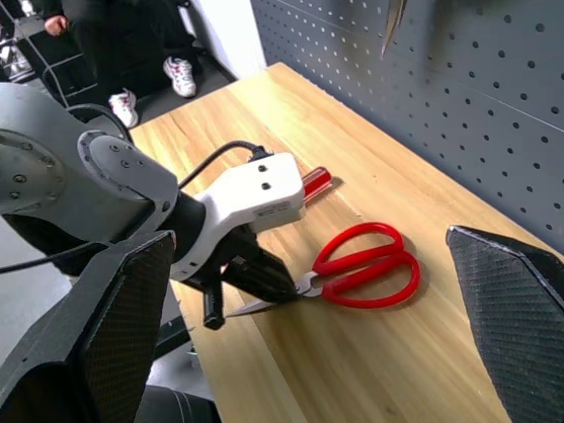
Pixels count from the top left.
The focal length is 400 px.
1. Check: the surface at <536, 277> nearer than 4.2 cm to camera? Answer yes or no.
no
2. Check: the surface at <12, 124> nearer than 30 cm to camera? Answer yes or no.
yes
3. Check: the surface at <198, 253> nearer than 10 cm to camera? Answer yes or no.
no
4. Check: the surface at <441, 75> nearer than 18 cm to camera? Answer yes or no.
no
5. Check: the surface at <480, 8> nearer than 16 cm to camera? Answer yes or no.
no
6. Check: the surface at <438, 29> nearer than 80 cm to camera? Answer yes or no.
yes
